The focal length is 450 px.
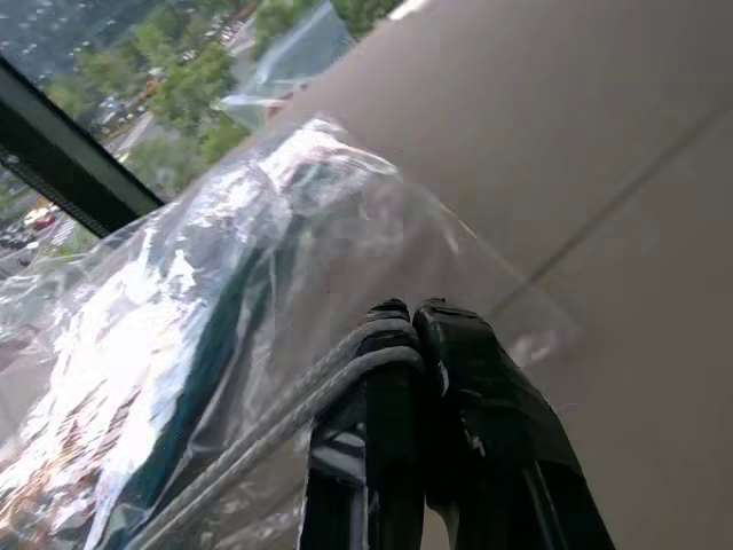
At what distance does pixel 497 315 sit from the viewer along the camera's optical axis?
0.18 metres

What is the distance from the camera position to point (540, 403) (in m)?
0.07

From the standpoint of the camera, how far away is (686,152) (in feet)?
0.62

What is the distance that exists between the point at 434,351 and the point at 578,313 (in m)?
0.11

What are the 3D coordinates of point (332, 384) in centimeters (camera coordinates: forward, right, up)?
(6.9, -0.4, -1.7)

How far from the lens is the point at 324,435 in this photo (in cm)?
6.2

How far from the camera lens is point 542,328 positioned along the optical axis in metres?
0.17

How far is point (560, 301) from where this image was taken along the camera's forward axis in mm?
170

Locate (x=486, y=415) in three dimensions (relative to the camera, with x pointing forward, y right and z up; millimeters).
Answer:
(61, 17, -19)

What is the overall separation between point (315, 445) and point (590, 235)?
0.16m

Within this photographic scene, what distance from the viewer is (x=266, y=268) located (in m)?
0.20

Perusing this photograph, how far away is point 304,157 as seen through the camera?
26.2 centimetres

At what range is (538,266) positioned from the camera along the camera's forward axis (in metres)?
0.18

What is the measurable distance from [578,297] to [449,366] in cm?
12.1

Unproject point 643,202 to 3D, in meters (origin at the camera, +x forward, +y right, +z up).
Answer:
(0.183, 0.115, 0.030)
